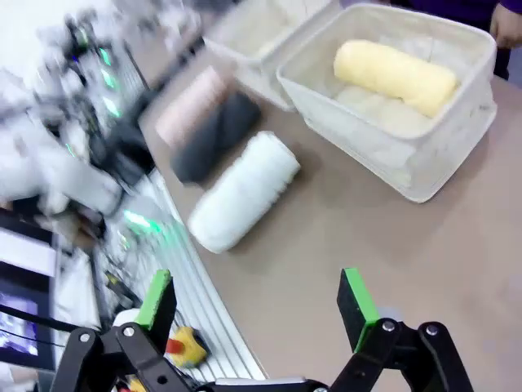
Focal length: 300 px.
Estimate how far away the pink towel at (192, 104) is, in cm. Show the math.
Actual size ≈ 21.4 cm
Endpoints: (163, 139), (219, 73)
Apparent size = sqrt((219 - 163)^2 + (139 - 73)^2) = 87 px
Depth = focal length * actual size / apparent size = 300 * 21.4 / 87 = 73.8 cm
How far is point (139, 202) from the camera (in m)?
0.907
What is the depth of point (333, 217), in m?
0.428
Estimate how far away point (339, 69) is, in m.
0.456
